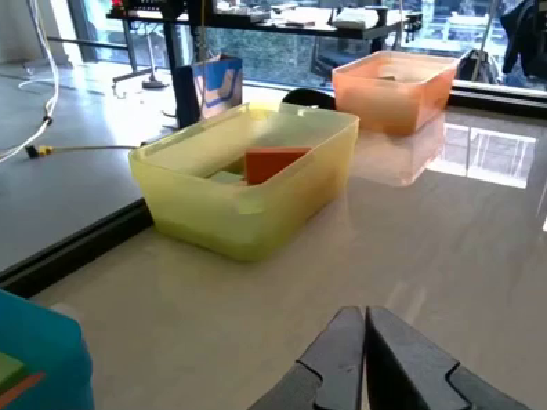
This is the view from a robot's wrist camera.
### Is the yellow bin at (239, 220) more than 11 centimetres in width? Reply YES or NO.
YES

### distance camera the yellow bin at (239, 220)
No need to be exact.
32 centimetres

